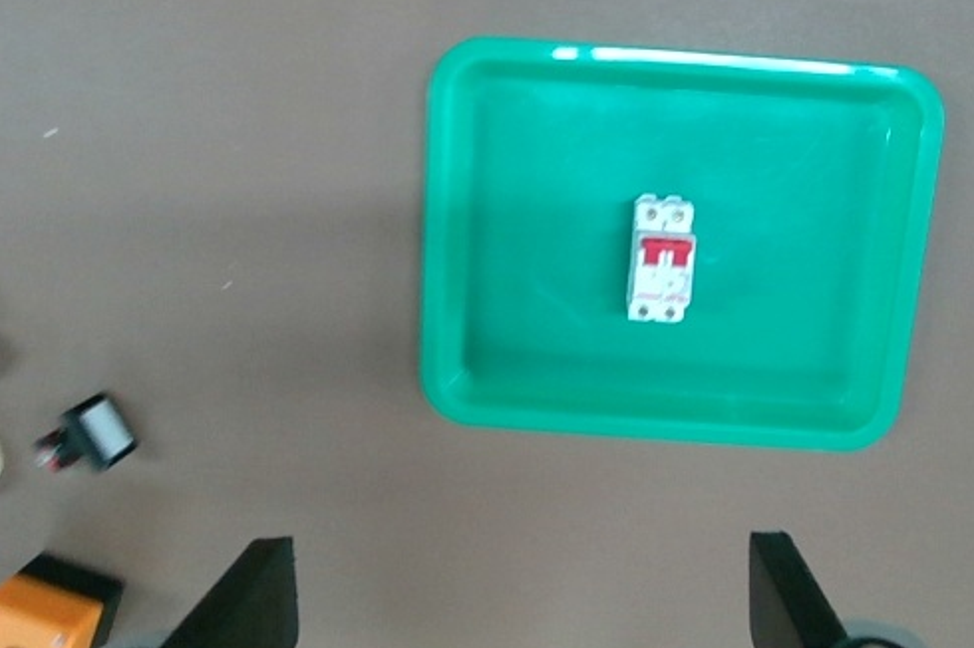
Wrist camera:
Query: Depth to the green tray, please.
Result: Approx. 20.7 inches.
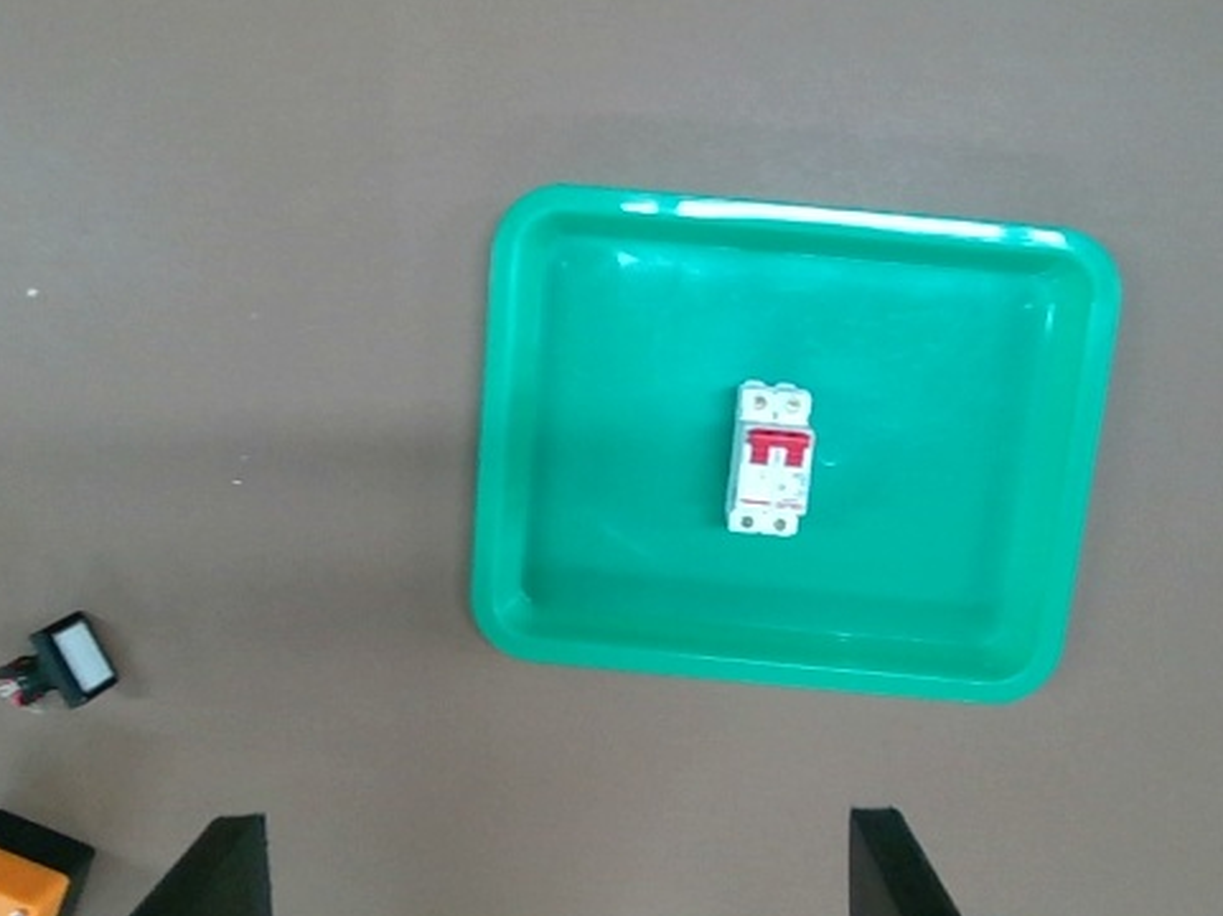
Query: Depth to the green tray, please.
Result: Approx. 21.6 inches.
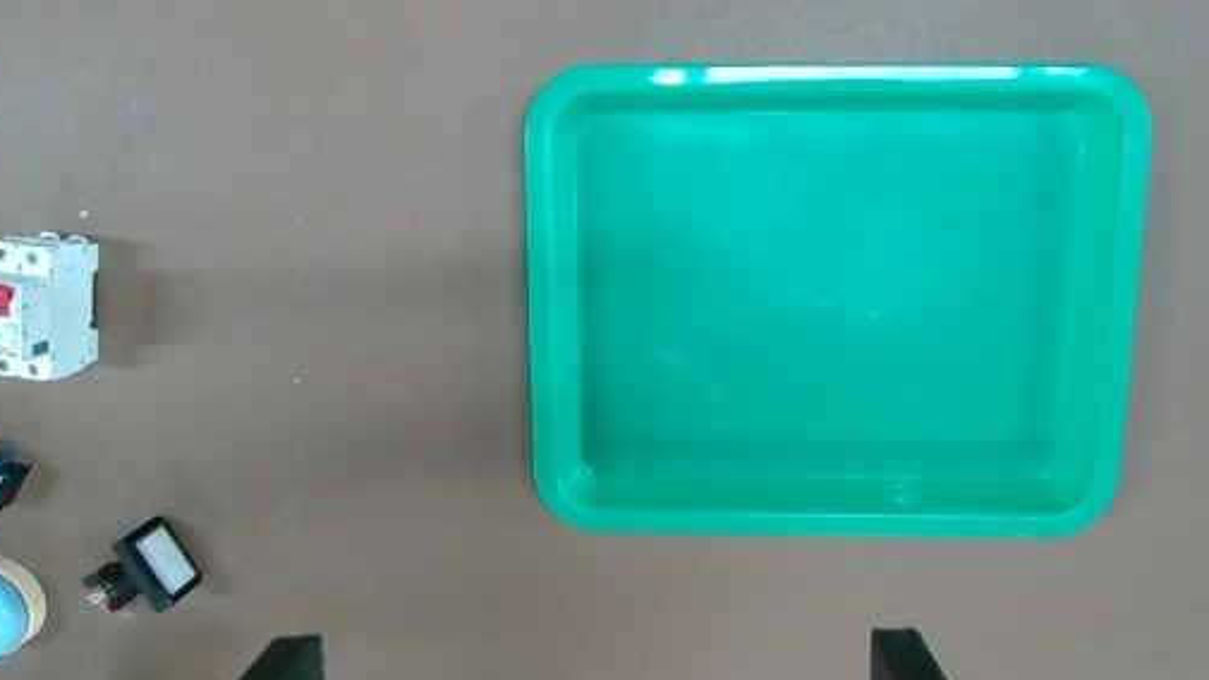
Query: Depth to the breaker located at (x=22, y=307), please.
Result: Approx. 19.3 inches.
